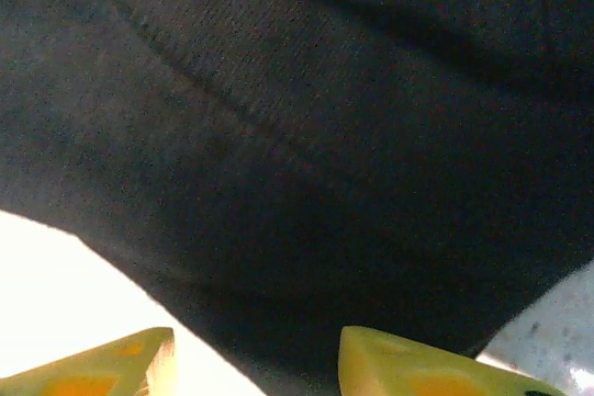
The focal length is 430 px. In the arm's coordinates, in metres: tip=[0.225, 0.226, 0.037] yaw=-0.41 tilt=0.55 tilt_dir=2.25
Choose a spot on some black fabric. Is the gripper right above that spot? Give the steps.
Black fabric: pixel (331, 132)
Going straight down, the gripper lands at: (291, 311)
Offset right in the picture: about 0.009 m
Offset up in the picture: about 0.047 m
Picture right, in the arm's axes = (cos(yaw), sin(yaw)) = (cos(-0.41), sin(-0.41)) = (0.917, -0.399)
Picture up, in the arm's axes = (-sin(yaw), cos(yaw)) = (0.399, 0.917)
Move = offset right * picture right + offset up * picture up = 0.009 * (0.917, -0.399) + 0.047 * (0.399, 0.917) = (0.027, 0.040) m
Goal = tip + move = (0.225, 0.226) + (0.027, 0.040) = (0.252, 0.266) m
Length of the move = sqrt(0.027^2 + 0.040^2) = 0.048 m
Lined up (within 0.02 m)? 0.048 >= 0.02, so no
